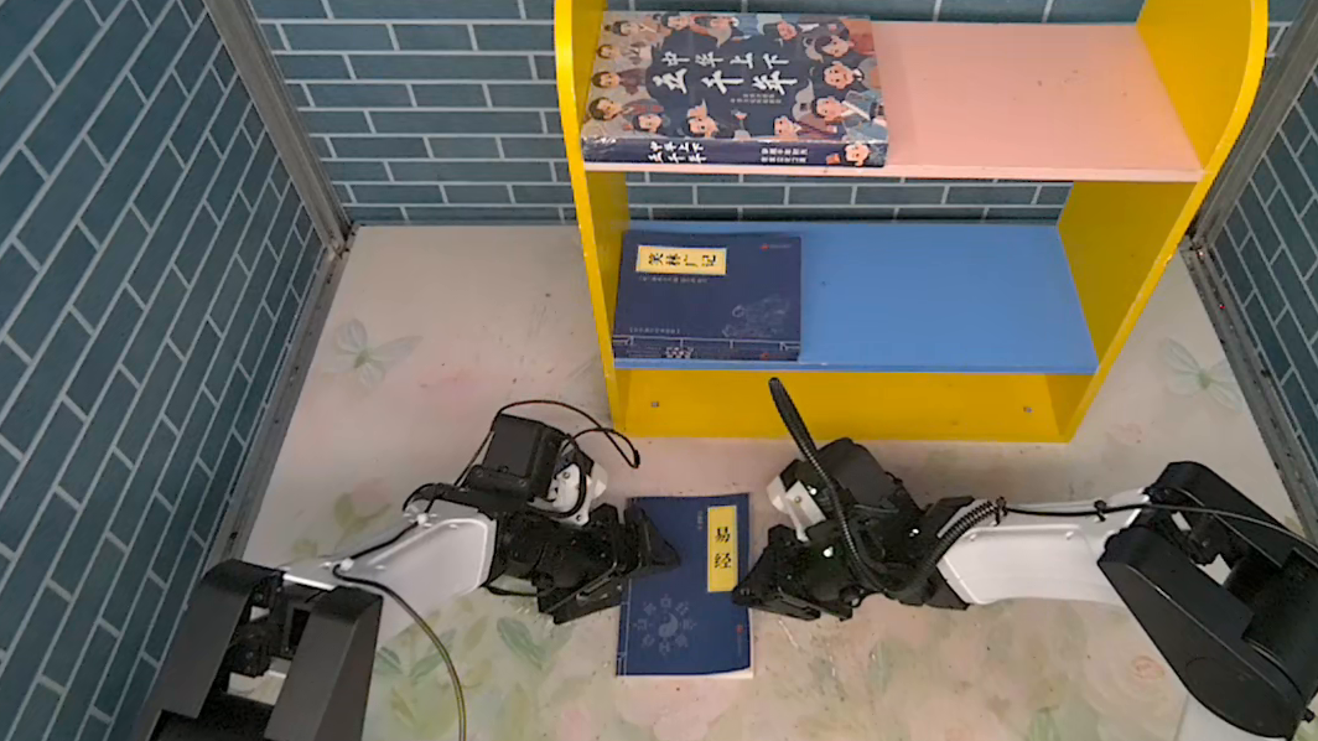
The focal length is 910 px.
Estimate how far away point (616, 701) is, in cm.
85.0
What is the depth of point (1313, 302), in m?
1.052
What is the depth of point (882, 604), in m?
0.899
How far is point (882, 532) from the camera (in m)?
0.745
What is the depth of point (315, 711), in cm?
44.5
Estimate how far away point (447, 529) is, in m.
0.621
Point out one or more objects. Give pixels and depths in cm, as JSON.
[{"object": "colourful cartoon history book", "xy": [668, 88], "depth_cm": 73.6}]
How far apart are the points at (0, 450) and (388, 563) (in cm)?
39.6
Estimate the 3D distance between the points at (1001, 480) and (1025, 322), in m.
0.181
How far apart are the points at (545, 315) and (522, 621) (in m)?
0.397
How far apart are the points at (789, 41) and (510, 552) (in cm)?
47.7
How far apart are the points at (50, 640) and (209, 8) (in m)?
0.653
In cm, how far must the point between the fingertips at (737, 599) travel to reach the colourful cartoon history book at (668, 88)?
49.3
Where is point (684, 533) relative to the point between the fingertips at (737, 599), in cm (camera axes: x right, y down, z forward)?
-5.6, -5.0, 6.0
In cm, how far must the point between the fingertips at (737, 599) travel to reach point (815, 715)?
12.7
